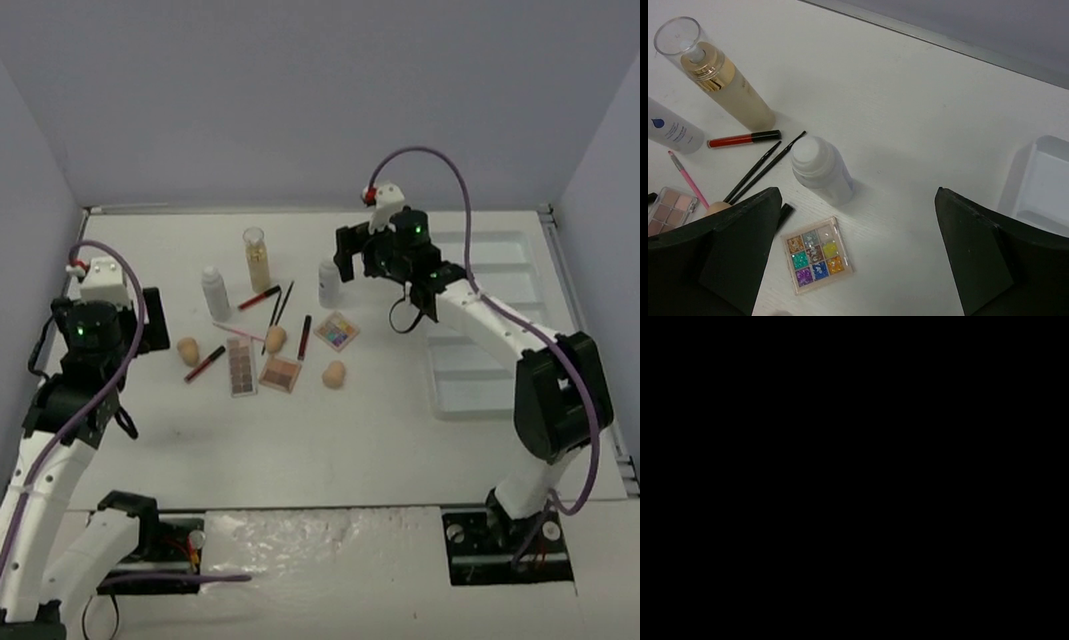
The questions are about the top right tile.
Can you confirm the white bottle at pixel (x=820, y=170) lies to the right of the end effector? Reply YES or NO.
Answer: NO
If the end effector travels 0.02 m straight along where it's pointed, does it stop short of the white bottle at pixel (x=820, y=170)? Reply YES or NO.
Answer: YES
